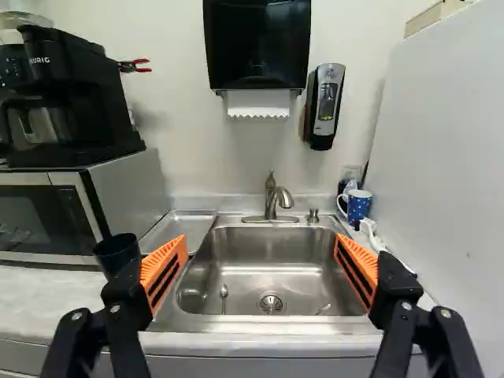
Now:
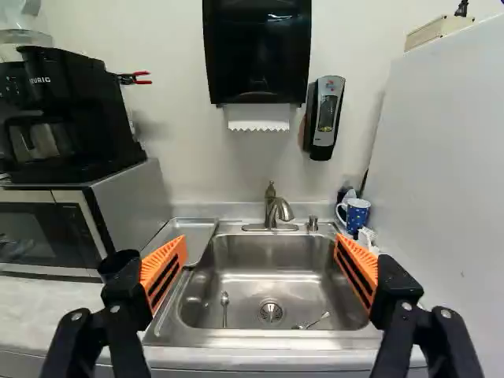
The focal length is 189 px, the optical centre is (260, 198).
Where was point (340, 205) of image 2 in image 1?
[341, 196]
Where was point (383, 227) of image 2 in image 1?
[385, 216]
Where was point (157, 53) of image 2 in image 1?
[156, 42]
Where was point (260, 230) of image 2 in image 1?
[260, 222]
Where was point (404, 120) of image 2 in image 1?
[405, 106]
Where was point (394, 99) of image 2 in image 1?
[394, 86]
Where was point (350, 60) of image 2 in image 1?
[350, 48]
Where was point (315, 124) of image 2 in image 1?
[315, 113]
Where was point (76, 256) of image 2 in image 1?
[73, 242]
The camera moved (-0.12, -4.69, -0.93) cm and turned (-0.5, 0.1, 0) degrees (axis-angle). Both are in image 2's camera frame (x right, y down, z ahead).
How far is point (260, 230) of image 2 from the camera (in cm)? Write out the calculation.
In image 1: (260, 222)
Lens distortion: small
Corrected for the turn = (260, 222) rotated by (0.5, -0.1, 0) degrees = (260, 220)
Parallax in y = 220 − 230 = -10 px
Pixels from centre = 220 − 198 = 22 px
Depth = (focal length × move down − pixels from centre × move ahead) / parallax = (189 × (-4.69) − 22 × (-0.93)) / (-10) = (-886.41 − (-20.46)) / (-10) = -865.95 / (-10) = 86.6 cm
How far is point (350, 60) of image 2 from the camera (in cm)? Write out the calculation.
In image 1: (350, 48)
Lens distortion: small
Corrected for the turn = (350, 48) rotated by (0.5, -0.1, 0) degrees = (350, 45)
Parallax in y = 45 − 60 = -15 px
Pixels from centre = 45 − 198 = -153 px
Depth = (focal length × move down − pixels from centre × move ahead) / parallax = (189 × (-4.69) − (-153) × (-0.93)) / (-15) = (-886.41 − 142.29) / (-15) = -1028.7 / (-15) = 68.6 cm
